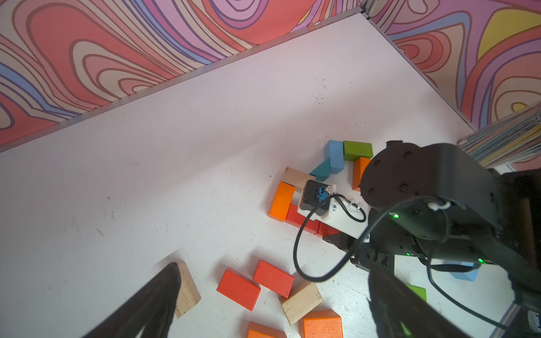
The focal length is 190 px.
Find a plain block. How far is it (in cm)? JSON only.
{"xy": [269, 276], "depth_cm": 29.0}
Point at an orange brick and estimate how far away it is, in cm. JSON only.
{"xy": [286, 190], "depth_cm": 33.6}
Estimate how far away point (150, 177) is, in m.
0.34
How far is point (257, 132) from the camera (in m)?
0.40
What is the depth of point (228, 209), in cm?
34.1
